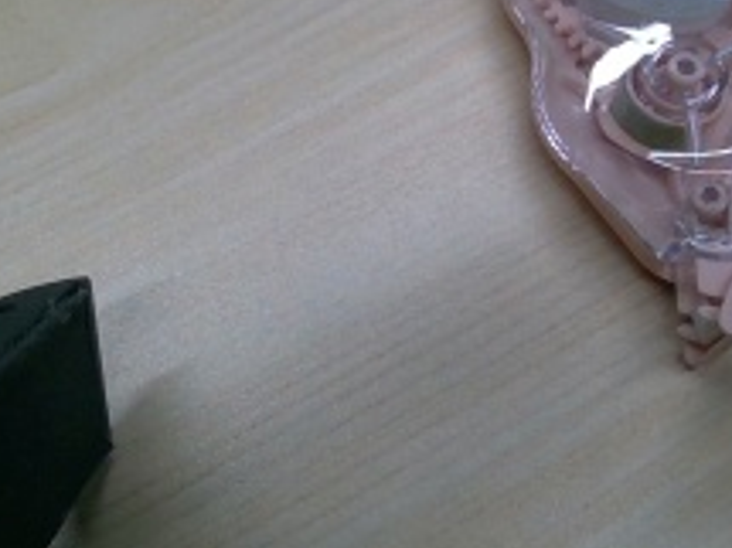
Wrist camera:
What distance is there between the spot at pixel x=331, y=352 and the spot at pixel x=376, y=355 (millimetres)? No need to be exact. ~6 millimeters
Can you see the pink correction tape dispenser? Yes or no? yes
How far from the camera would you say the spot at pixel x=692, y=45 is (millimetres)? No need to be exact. 107 millimeters.
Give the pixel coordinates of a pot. I can't see the pot here.
